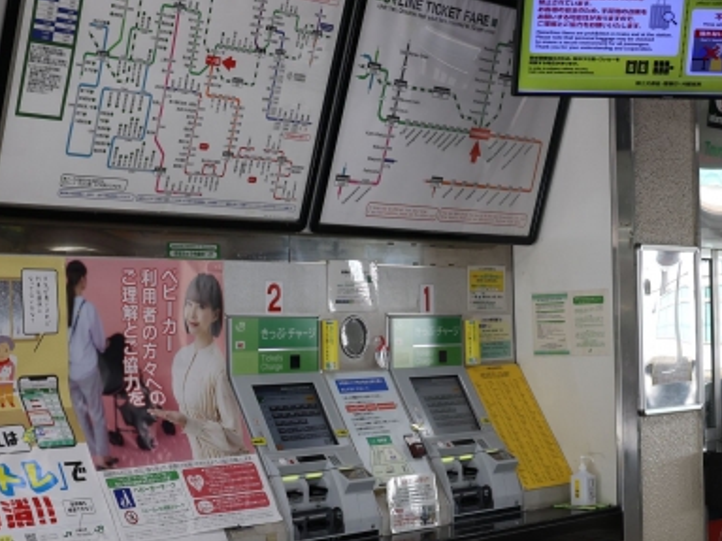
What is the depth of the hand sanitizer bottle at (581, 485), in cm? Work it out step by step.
Edge pixels: (583, 455), (584, 508)
Actual size: about 23.2 cm
Size in the image = sqrt((584 - 583)^2 + (508 - 455)^2) = 53 px
Focal length: about 1220 px
Distance from the camera = focal length * actual size / size in the image = 1220 * 23.2 / 53 = 534.0 cm
